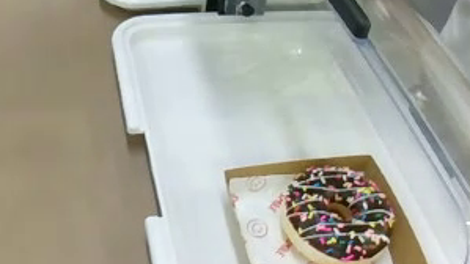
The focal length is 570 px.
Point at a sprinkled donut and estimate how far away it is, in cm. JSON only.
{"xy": [341, 219], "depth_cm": 43.7}
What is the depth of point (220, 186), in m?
0.50
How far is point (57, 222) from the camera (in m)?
0.47
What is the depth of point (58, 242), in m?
0.45
